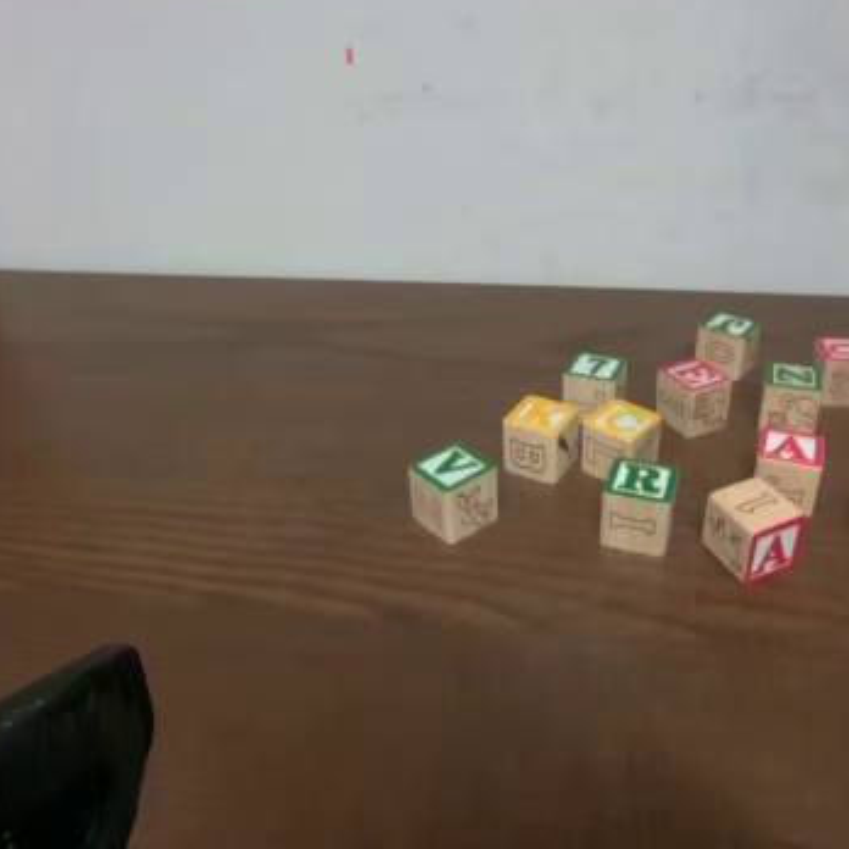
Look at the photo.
**Question:** Which edge of the photo, left or right, is the cube at pixel [755, 523] farther from?
**Answer:** left

**Question:** If you tore the picture into two strips with a vertical tear separating the cube at pixel [755, 523] from the block at pixel [457, 472], which strip would the cube at pixel [755, 523] be on, the right or left strip?
**Answer:** right

